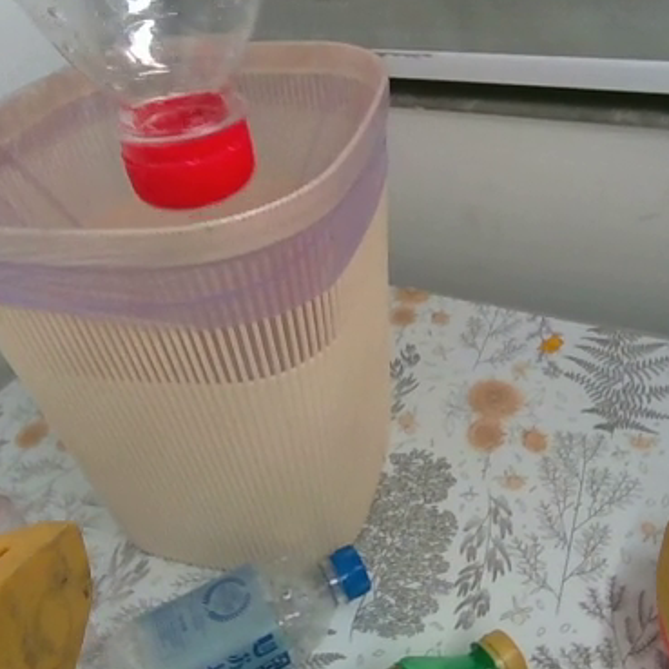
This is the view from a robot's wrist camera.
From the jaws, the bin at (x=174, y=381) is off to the left as seen in the photo.
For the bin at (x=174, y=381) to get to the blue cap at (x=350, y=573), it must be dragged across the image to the right.
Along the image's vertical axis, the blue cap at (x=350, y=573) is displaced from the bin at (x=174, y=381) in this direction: down.
